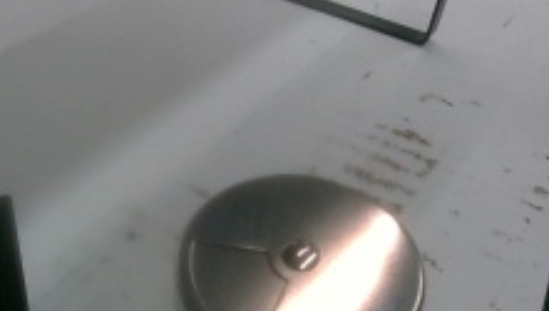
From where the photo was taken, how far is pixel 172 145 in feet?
0.731

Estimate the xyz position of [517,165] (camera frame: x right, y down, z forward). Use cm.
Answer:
(9.9, 0.5, 23.1)

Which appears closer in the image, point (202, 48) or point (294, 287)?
point (294, 287)

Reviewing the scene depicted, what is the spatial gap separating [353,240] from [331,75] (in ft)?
0.619

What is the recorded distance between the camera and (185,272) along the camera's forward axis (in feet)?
0.271

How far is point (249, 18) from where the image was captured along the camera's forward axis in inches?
12.09

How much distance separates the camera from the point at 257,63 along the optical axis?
0.273 m

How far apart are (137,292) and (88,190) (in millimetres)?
52

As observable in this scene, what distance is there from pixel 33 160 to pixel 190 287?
0.510ft

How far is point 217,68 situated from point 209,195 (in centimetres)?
8.7

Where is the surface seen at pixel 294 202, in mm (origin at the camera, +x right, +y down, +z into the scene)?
(3, 8, 95)

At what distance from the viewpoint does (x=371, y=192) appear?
8.32 inches

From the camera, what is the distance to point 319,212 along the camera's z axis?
9.3 cm

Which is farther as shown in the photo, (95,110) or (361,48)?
(361,48)

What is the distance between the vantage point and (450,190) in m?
0.216

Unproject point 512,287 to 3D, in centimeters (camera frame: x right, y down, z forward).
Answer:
(7.9, 4.4, 18.3)

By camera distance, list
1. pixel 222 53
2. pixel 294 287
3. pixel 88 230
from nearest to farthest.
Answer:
pixel 294 287
pixel 88 230
pixel 222 53

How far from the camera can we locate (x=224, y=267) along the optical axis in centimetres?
8.3

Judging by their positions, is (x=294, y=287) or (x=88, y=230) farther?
(x=88, y=230)

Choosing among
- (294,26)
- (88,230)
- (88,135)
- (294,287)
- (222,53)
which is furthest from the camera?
(294,26)

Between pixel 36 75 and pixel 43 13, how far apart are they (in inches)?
2.45

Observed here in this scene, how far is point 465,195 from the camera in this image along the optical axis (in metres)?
0.215

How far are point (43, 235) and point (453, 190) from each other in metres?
0.155
